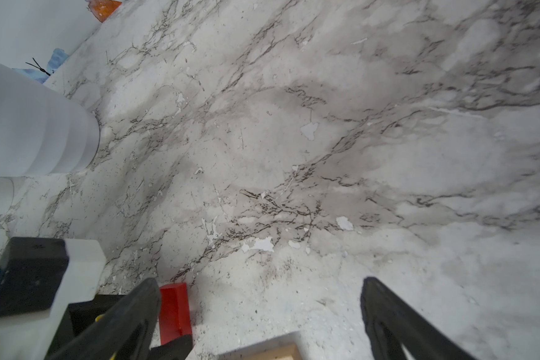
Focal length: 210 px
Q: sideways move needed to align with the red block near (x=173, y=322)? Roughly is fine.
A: Best guess: 8 centimeters to the left.
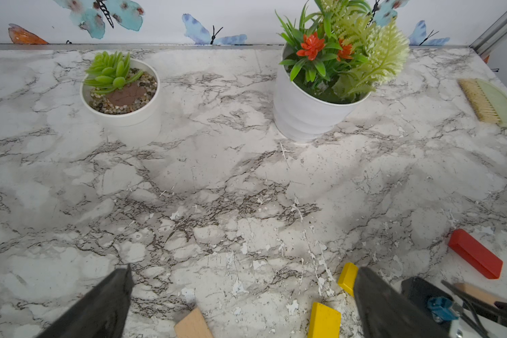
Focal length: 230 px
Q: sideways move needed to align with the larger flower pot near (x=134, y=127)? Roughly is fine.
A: Best guess: 14 centimeters to the left.
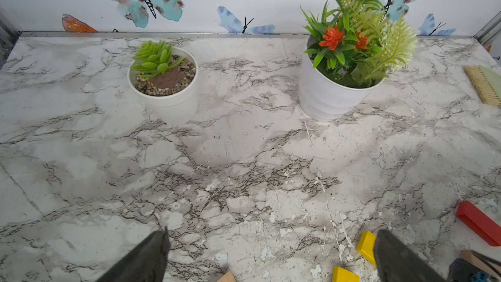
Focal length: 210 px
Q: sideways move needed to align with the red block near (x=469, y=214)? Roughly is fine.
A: Best guess: 32 centimeters to the right.
